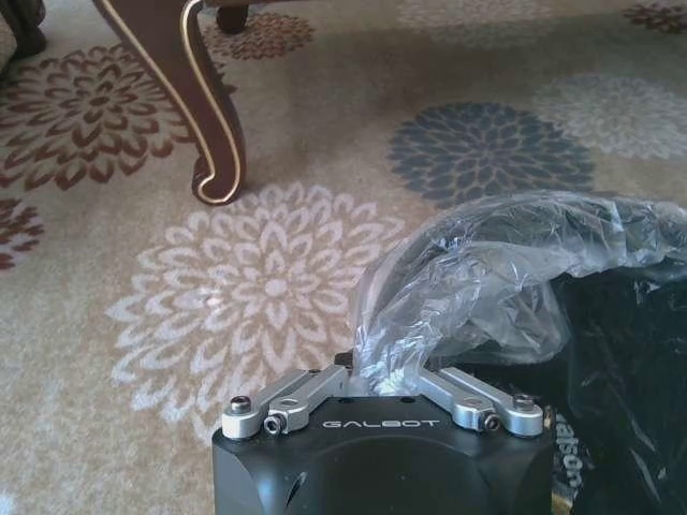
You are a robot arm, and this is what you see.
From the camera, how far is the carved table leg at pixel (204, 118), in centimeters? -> Roughly 60.0 centimeters.
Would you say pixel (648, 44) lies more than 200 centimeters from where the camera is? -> No.
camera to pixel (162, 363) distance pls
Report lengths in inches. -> Roughly 21.0 inches.
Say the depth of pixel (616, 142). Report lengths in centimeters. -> Roughly 82.4 centimeters.
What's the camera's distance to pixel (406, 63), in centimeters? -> Roughly 103.5 centimeters.
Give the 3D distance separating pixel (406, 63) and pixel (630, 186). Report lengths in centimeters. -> Roughly 58.0 centimeters.
